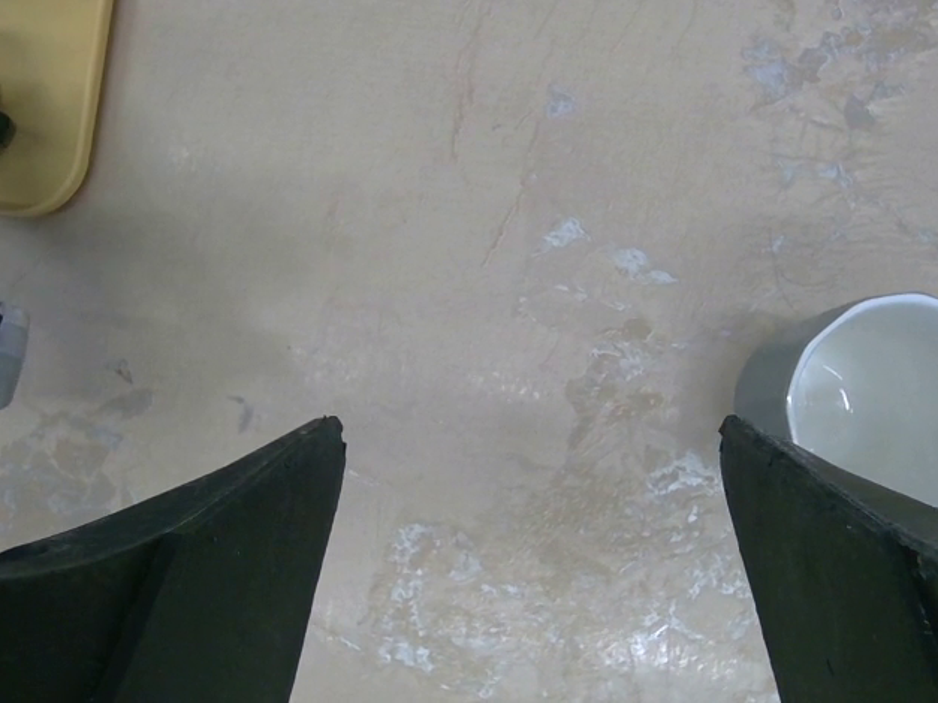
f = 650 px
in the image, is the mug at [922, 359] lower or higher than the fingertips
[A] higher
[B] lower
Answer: [A]
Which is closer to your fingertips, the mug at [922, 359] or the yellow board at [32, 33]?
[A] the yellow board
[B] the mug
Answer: [B]
